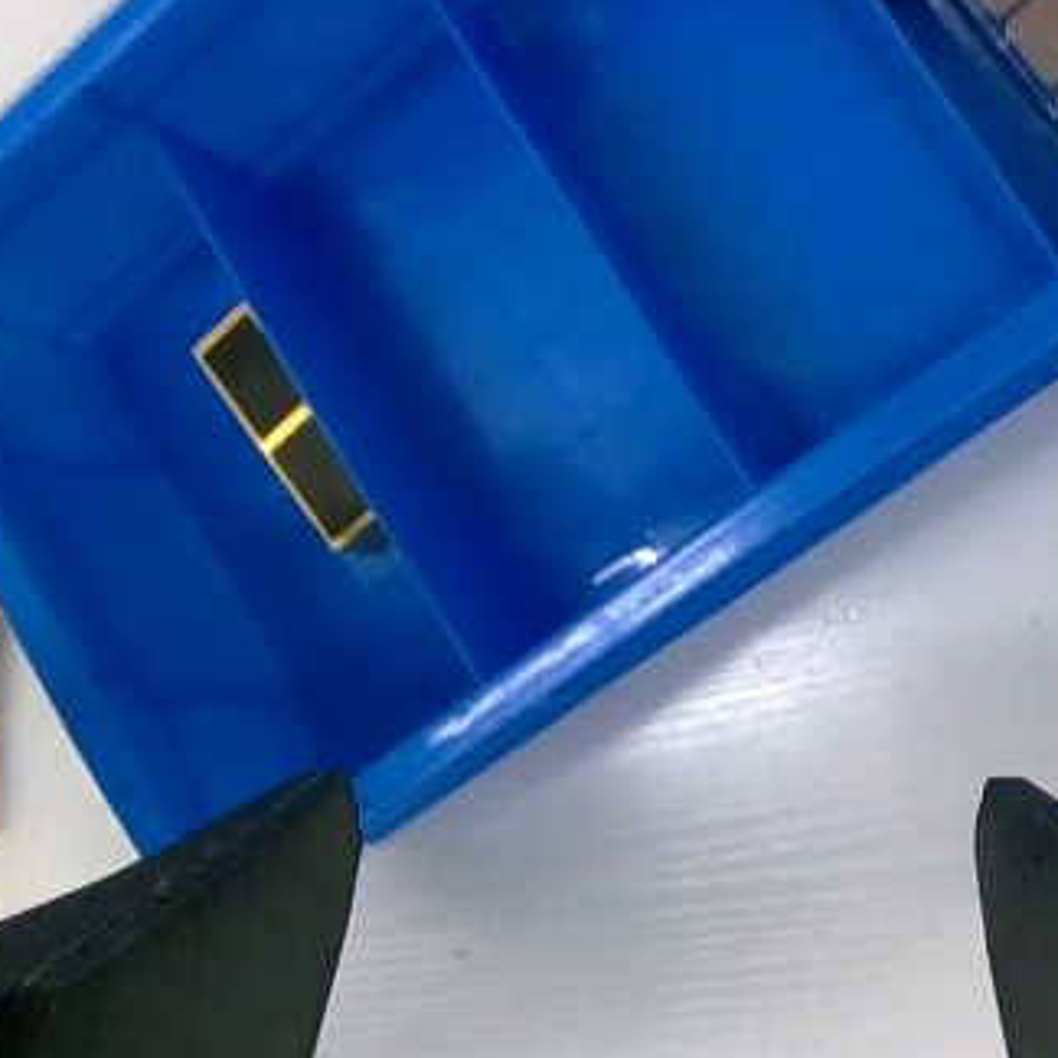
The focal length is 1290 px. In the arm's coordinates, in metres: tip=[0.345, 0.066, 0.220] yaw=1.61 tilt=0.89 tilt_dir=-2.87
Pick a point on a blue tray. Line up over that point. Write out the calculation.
Blue tray: pixel (628, 223)
Spot straight below the gripper: (901, 697)
Gap right in the image ≈ -0.076 m
Gap up in the image ≈ 0.131 m
Image right, in the arm's axes = (cos(yaw), sin(yaw)) = (cos(1.61), sin(1.61)) = (-0.039, 0.999)
Image up, in the arm's axes = (-sin(yaw), cos(yaw)) = (-0.999, -0.039)
Move = gap right · image right + gap up · image up = -0.076 · (-0.039, 0.999) + 0.131 · (-0.999, -0.039) = (-0.128, -0.081) m
New position = tip + move = (0.345, 0.066) + (-0.128, -0.081) = (0.217, -0.015) m
Length of the move = √((-0.128)² + (-0.081)²) = 0.151 m
Lined up already (within 0.02 m)? 0.151 ≥ 0.02, so no
